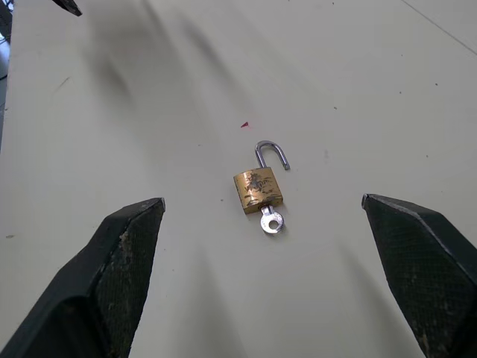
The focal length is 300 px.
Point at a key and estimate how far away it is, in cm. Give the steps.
Pixel: (270, 221)
Edge pixels: (272, 206), (272, 233)
Apparent span = 233 - 206 = 27 px
Actual span: about 1.6 cm
Distance = focal length * actual span / apparent span = 300 * 1.6 / 27 = 17.8 cm
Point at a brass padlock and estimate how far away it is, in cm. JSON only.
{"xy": [258, 191], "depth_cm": 17.3}
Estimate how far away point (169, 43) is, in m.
0.28
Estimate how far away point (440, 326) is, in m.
0.06
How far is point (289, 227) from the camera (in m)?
0.18
